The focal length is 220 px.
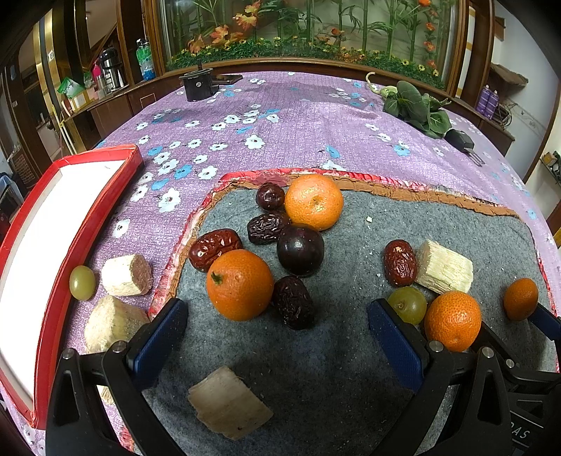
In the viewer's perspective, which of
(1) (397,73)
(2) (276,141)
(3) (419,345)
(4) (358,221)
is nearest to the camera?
(3) (419,345)

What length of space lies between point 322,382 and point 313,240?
2.86 inches

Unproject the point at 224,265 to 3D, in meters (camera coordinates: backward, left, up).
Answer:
(-0.093, 0.023, -0.013)

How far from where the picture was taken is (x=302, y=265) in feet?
0.363

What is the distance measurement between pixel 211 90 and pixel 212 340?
0.444 metres

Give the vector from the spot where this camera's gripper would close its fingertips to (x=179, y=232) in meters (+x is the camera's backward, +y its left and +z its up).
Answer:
(-0.018, 0.073, 0.039)

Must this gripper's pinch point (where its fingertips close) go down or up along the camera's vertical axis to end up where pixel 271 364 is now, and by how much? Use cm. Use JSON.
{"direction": "down", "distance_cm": 2.7}

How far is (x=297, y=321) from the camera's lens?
0.313ft

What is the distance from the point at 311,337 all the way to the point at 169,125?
1.127 feet

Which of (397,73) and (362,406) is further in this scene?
(397,73)

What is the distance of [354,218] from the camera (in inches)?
5.67

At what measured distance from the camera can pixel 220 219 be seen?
144mm

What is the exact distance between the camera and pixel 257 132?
0.233 metres

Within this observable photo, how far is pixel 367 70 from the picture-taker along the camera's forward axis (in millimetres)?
815

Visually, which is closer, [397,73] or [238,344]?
[238,344]

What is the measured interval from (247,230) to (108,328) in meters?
0.099

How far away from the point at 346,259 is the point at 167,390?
12.7cm

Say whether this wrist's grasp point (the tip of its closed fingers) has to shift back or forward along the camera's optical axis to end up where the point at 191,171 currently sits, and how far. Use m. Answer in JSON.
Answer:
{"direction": "forward", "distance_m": 0.063}

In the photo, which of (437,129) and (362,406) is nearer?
(362,406)

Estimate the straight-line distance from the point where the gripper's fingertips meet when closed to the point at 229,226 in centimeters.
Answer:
5.4

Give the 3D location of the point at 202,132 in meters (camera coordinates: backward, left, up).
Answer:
(-0.246, 0.098, 0.137)

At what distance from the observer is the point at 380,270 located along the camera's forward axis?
12.1 centimetres

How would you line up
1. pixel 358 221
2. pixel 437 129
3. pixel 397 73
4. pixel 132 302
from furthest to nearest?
pixel 397 73
pixel 437 129
pixel 358 221
pixel 132 302

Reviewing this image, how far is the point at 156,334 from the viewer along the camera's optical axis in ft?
0.240

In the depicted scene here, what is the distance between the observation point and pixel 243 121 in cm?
26.1

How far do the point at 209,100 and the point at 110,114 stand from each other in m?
1.269

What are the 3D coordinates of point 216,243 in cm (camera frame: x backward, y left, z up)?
(-11.1, 3.2, -0.3)
